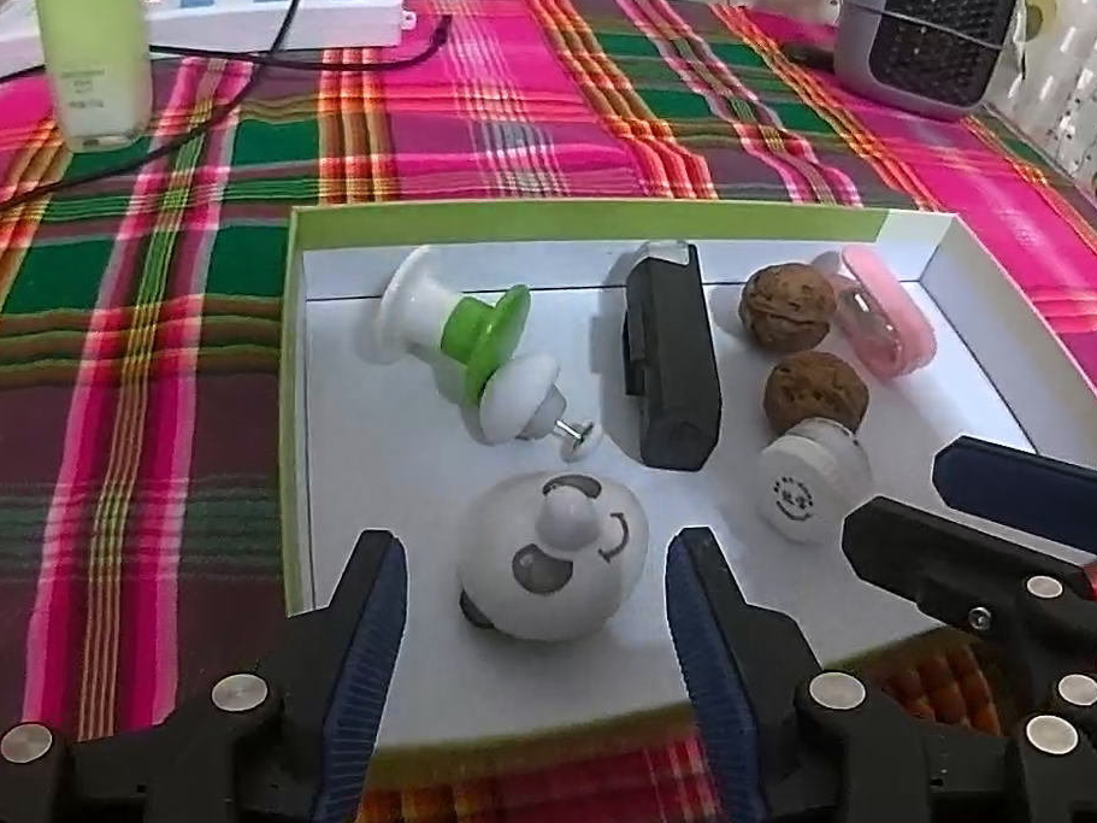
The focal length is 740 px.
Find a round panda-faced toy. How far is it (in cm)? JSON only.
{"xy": [550, 550], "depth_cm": 14.8}
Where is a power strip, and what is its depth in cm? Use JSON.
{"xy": [351, 5], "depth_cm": 34.0}
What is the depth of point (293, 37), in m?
0.344
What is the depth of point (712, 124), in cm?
33.9
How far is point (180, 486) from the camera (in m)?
0.170
